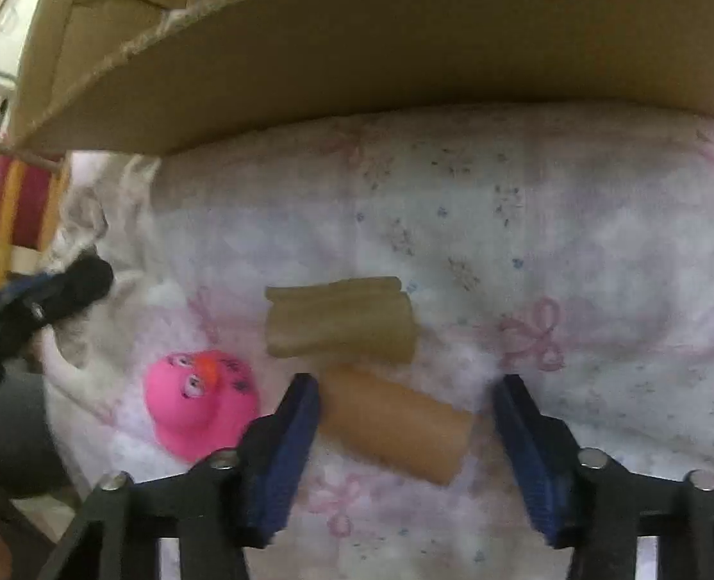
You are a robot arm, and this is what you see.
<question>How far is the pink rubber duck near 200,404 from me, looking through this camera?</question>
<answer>0.121m or so.</answer>
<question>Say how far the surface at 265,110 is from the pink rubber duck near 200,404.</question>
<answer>Straight line: 0.102m.</answer>
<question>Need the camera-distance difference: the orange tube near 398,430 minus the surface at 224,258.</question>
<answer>That's about -0.047m.</answer>
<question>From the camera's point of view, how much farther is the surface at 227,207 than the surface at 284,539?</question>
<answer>The surface at 227,207 sits 0.032m further back.</answer>
